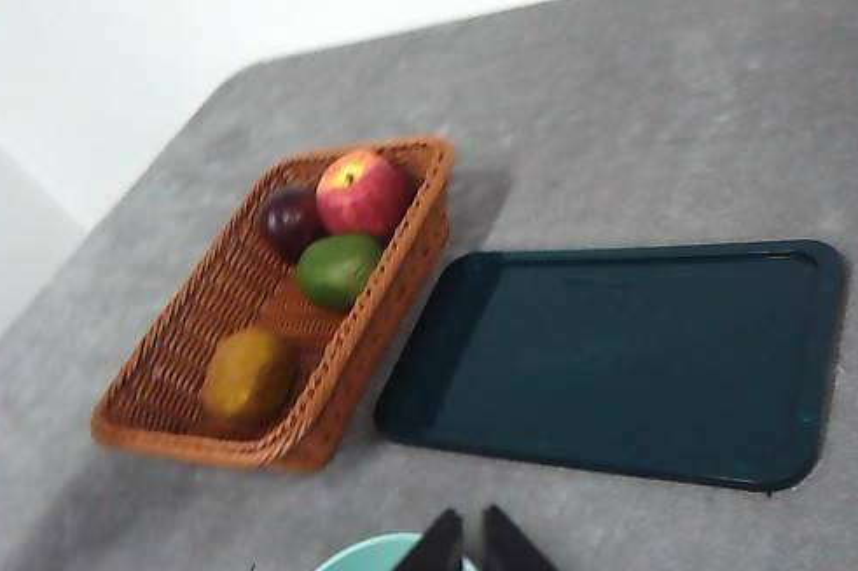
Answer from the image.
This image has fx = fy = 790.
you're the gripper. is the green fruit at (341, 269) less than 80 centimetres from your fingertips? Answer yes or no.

yes

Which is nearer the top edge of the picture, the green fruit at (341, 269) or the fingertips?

the green fruit at (341, 269)

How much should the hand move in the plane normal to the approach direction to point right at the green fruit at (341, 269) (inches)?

3.5 inches to the left / 3.0 inches down

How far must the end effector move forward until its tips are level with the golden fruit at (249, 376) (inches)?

14.9 inches

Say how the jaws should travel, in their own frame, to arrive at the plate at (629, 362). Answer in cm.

9.4 centimetres to the right / 10.3 centimetres down / 31.9 centimetres forward

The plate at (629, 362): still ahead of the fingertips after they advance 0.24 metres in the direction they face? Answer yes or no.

yes

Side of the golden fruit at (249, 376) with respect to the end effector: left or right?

left

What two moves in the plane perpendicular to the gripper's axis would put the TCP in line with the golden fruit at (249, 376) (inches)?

5.8 inches to the left / 5.4 inches down

